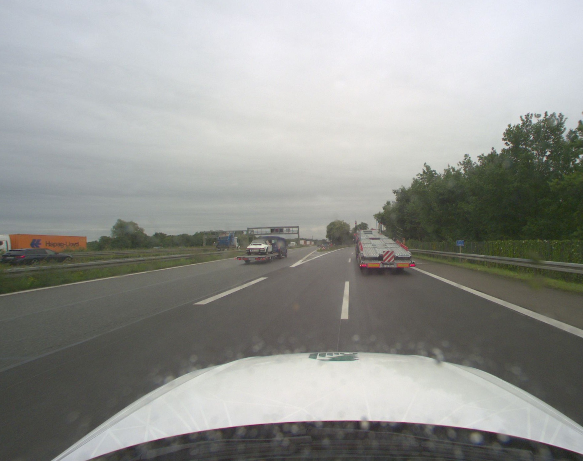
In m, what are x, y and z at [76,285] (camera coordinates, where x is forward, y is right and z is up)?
(12.99, -8.34, -2.16)

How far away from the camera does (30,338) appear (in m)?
5.64

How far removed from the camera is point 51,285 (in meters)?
12.6

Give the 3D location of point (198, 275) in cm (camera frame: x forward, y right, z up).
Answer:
(1557, -450, -226)

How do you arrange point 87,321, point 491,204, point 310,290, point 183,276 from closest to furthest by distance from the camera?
point 87,321 < point 310,290 < point 183,276 < point 491,204

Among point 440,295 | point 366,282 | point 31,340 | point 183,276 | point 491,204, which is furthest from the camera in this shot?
point 491,204

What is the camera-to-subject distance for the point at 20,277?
38.2ft

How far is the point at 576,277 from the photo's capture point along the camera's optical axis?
1055 centimetres

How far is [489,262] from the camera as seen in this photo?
1456 cm

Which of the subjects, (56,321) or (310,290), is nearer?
(56,321)

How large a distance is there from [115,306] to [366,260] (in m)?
10.3

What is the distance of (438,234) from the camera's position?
34.8 meters

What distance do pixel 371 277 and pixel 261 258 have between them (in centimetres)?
1043

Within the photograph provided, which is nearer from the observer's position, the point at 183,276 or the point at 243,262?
the point at 183,276

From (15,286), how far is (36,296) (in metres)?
1.71

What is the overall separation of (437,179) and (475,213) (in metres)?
11.0

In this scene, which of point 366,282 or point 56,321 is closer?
point 56,321

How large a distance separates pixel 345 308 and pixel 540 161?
2183 centimetres

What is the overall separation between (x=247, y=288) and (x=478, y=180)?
792 inches

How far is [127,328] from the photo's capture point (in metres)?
5.89

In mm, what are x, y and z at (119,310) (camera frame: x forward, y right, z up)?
(7606, -3978, -1884)

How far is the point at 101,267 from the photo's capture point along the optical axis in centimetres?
1585

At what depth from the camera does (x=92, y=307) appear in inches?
322
